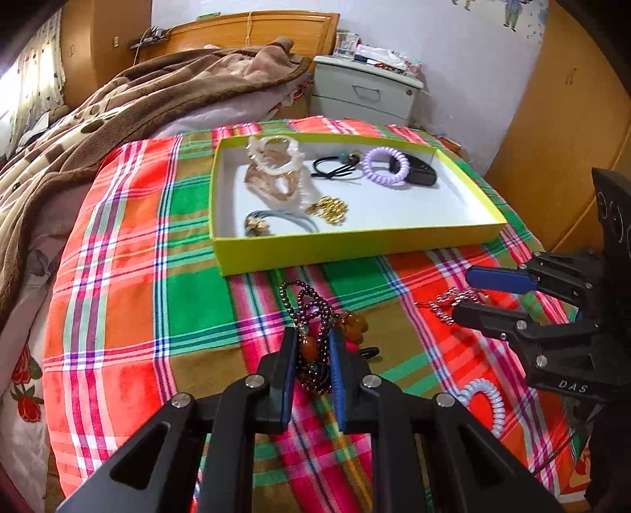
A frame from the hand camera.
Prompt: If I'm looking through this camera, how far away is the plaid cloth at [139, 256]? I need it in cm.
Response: It's about 15.1 cm away.

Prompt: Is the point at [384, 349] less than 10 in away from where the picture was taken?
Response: Yes.

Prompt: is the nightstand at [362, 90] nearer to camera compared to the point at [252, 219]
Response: No.

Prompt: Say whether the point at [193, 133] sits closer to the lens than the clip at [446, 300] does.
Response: No.

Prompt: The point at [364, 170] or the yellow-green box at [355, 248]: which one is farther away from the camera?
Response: The point at [364, 170] is the farther one.

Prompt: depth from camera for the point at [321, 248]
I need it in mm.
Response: 151 mm or so.

